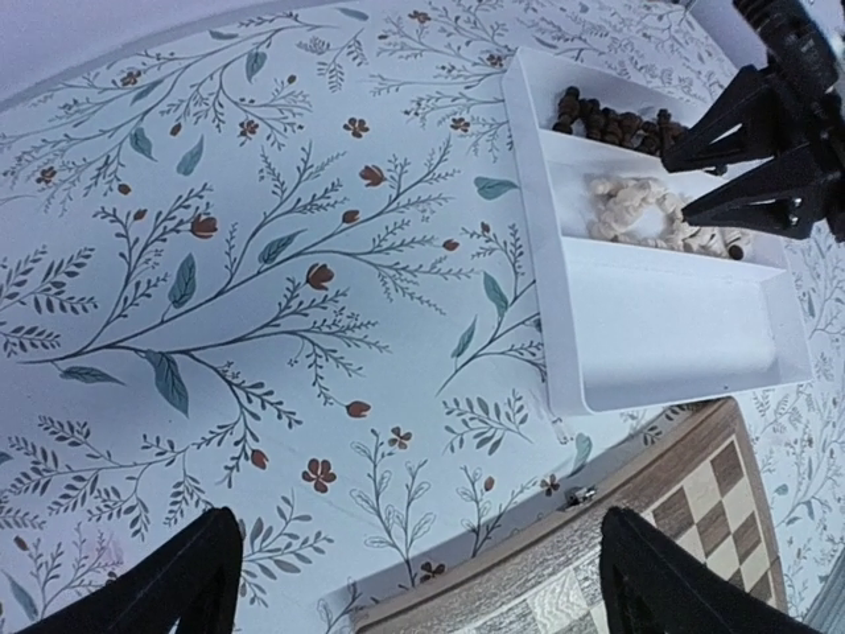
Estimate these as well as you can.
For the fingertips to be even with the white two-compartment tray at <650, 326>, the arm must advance 0.193 m.
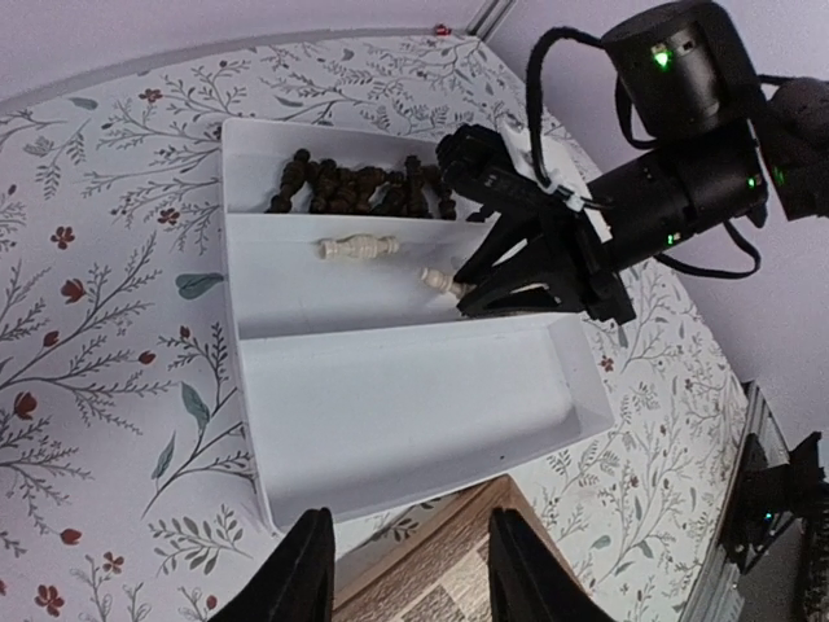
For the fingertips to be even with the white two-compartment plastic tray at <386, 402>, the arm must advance 0.160 m.
